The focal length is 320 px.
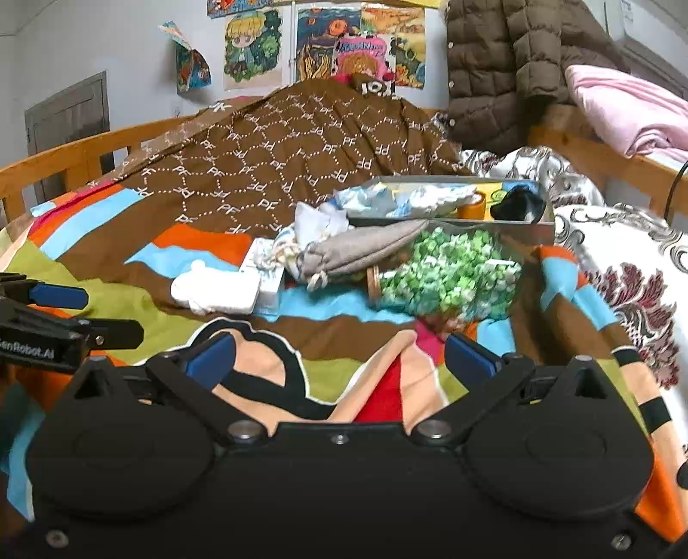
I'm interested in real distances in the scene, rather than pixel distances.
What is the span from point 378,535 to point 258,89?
141.6cm

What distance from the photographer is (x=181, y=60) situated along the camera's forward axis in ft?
3.35

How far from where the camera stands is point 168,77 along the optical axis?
106.5 centimetres

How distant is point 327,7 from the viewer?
0.95m

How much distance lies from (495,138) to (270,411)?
0.85m

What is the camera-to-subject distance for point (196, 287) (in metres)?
0.32

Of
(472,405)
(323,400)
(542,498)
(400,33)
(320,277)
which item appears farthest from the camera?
(400,33)

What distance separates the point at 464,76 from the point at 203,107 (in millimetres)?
1065

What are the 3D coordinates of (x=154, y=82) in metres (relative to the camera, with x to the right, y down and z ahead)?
(-0.930, -0.933, 1.070)

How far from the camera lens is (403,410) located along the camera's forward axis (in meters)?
0.22

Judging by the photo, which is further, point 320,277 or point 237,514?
point 320,277

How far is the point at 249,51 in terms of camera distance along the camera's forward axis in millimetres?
1028

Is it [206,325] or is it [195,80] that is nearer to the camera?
[206,325]

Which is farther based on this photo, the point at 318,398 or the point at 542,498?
the point at 318,398

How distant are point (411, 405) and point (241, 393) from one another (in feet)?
0.44

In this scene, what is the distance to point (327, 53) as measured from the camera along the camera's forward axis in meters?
1.05

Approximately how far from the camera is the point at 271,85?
3.631 feet

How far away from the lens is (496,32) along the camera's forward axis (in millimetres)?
598

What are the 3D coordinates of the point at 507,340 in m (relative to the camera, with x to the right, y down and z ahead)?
(0.157, 0.061, 0.286)

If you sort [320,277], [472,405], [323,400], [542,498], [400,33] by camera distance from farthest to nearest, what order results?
[400,33], [320,277], [323,400], [472,405], [542,498]

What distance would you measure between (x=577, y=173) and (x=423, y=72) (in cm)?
89.3

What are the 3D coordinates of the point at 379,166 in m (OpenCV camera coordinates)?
(0.068, -0.270, 0.722)

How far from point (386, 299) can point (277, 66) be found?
1.22 m
